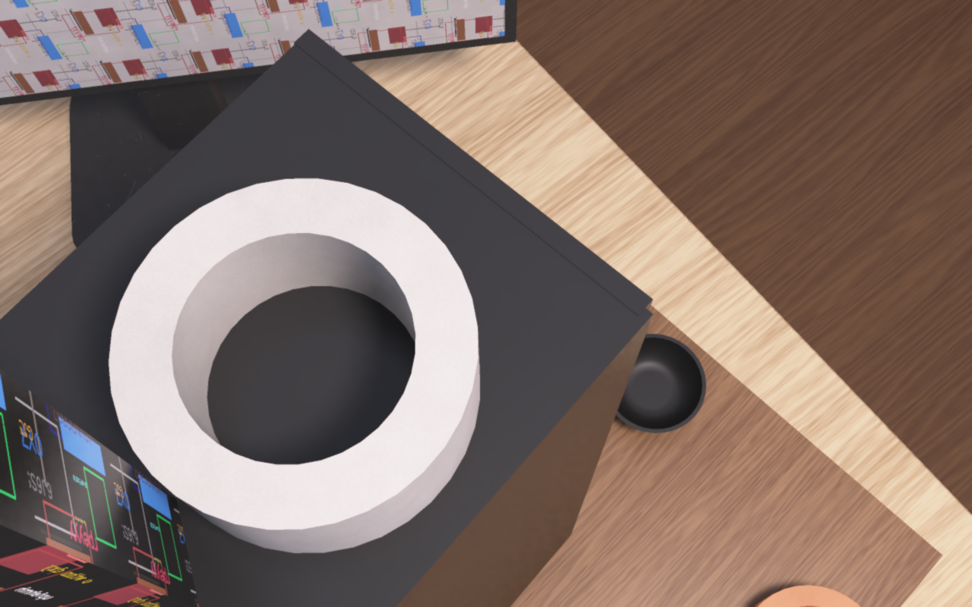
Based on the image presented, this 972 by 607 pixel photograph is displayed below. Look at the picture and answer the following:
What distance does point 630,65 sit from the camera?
2076 millimetres

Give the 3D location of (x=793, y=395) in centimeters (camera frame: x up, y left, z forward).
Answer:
(-7.2, -24.0, 92.7)

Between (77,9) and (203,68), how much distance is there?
0.108 metres

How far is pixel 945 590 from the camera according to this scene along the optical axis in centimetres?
87.5

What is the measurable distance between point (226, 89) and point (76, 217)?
16.5 cm

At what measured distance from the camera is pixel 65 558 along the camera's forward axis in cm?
27.3

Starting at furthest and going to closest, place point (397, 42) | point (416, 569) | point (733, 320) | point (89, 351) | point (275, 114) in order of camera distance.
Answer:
point (733, 320) → point (397, 42) → point (275, 114) → point (89, 351) → point (416, 569)

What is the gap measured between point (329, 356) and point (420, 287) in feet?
0.197

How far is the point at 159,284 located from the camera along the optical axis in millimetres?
377

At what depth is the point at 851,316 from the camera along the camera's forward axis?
6.280 feet

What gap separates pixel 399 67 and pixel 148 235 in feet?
2.047

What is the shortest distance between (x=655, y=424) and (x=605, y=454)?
45mm

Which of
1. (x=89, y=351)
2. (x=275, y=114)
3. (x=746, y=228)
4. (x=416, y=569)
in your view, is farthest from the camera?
(x=746, y=228)

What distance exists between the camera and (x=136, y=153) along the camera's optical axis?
0.993 meters

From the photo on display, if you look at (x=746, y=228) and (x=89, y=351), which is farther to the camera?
(x=746, y=228)

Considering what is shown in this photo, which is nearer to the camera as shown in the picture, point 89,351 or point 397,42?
point 89,351

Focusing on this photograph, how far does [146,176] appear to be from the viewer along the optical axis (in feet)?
3.233

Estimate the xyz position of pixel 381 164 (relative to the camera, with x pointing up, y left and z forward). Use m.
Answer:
(0.052, 0.039, 0.444)

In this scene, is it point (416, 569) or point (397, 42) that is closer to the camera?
point (416, 569)

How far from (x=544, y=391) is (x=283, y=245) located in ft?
0.337

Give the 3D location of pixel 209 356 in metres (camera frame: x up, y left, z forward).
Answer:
(-0.019, 0.096, 0.414)

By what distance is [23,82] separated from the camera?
85.3 cm

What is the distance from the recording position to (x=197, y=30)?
2.701 ft
